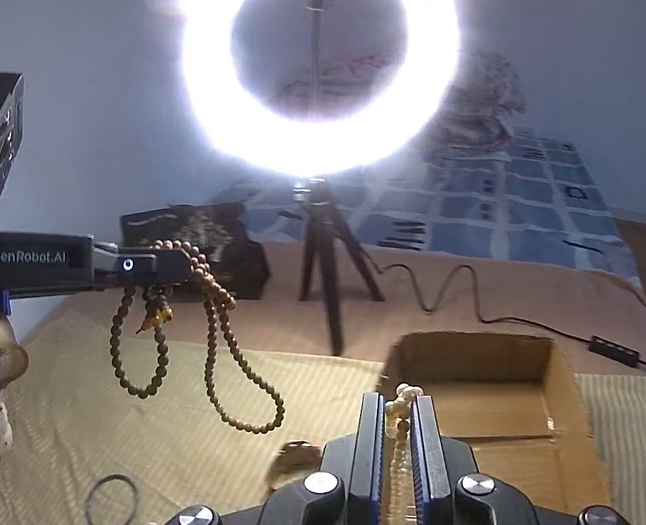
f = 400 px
From the lens, the cardboard box @ (570, 401) is about 29.5 cm away.
From the lens, pixel (576, 284) is about 52.4 cm away.
From the lens, pixel (327, 158) is about 41.5 cm away.
From the lens, pixel (504, 102) is about 98.1 cm away.
From the lens, pixel (74, 251) is about 13.8 cm away.
From the lens, pixel (546, 238) is about 67.9 cm away.
Relative to the camera, pixel (487, 142) sits at a depth of 107.8 cm.
The z-distance from the camera to pixel (209, 419) is 40.6 cm.
